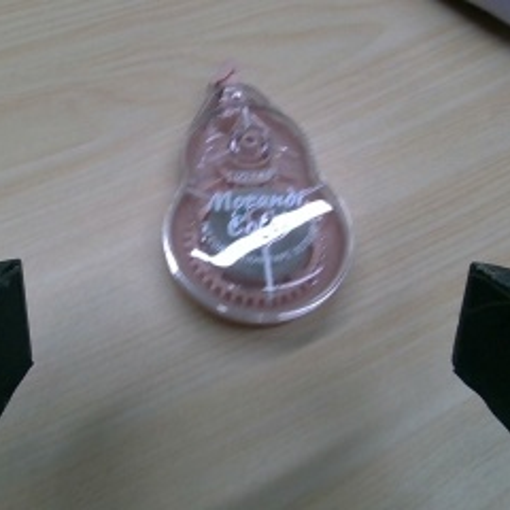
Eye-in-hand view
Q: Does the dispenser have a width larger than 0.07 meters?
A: No
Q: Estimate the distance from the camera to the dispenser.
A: 0.125 meters
